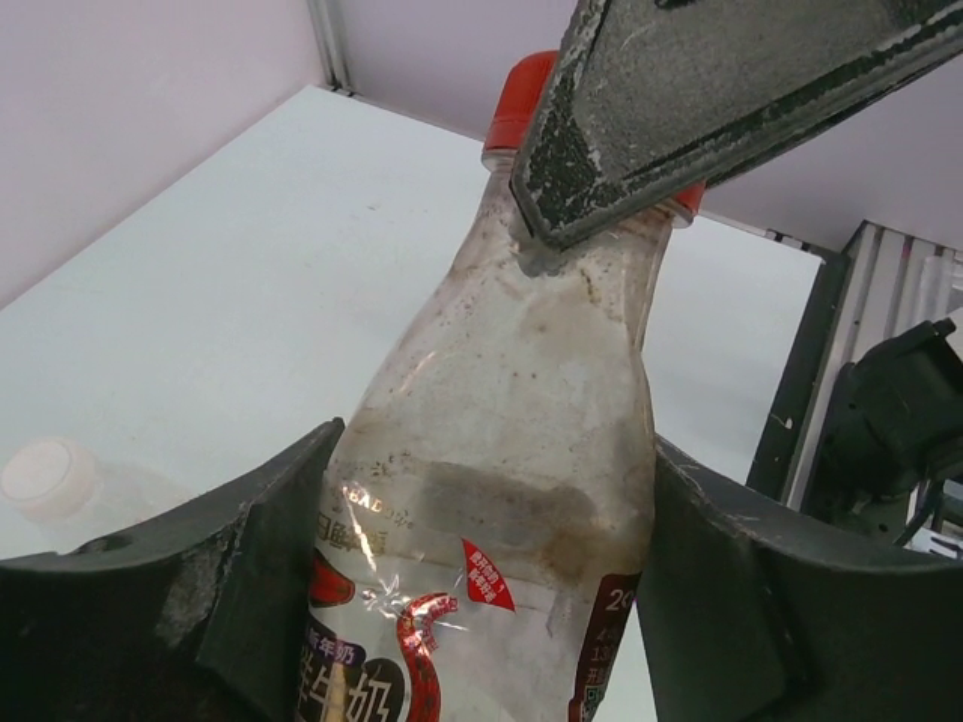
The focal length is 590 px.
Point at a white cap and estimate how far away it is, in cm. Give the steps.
Pixel: (48, 480)
Edges: (21, 449), (79, 508)
Size in pixels = sqrt((79 - 21)^2 + (508 - 449)^2) = 83 px
Physical size: about 3.4 cm
Distance = focal length * physical size / size in pixels = 590 * 3.4 / 83 = 24.2 cm
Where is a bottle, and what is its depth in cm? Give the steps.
Pixel: (486, 515)
Edges: (373, 379), (651, 420)
Size in pixels = sqrt((651 - 373)^2 + (420 - 379)^2) = 281 px
Physical size: about 5.2 cm
Distance = focal length * physical size / size in pixels = 590 * 5.2 / 281 = 10.9 cm
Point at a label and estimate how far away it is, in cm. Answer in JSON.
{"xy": [617, 590], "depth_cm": 10.6}
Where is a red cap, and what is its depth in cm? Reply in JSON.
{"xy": [527, 81], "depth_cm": 10.3}
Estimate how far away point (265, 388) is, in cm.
53.0
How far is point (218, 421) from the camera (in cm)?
51.1
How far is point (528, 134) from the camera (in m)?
0.09
